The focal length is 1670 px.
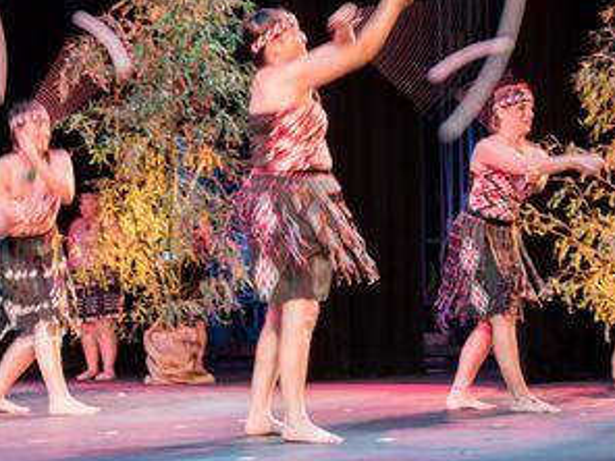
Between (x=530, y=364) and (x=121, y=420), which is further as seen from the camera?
(x=530, y=364)

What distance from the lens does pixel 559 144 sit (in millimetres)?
9618

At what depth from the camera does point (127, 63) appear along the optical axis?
10.6 metres

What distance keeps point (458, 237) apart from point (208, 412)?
1379 millimetres

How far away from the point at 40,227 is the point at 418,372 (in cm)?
404

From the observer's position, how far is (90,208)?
10973mm

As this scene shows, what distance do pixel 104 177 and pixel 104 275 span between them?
1033 millimetres

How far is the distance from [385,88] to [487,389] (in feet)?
8.66

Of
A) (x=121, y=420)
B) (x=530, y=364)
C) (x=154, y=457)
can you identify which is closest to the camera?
(x=154, y=457)

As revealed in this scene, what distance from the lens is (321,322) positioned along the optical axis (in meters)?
10.8

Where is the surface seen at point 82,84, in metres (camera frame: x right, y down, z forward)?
(-1.56, -1.02, 11.52)

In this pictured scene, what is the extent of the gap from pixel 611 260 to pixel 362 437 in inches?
136

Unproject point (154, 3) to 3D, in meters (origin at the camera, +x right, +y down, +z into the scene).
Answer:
(-0.99, -1.48, 10.78)

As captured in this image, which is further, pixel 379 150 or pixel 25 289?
pixel 379 150

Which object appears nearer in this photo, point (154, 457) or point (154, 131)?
point (154, 457)

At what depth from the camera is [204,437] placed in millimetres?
6124

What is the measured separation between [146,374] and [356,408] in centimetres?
395

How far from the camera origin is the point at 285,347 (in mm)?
5720

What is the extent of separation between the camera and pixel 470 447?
5.64 m

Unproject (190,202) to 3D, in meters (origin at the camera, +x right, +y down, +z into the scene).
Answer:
(-0.75, -0.18, 10.67)

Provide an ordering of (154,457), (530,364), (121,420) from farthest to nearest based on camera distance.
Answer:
(530,364), (121,420), (154,457)

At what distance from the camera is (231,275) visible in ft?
34.9

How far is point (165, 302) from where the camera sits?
35.2 ft
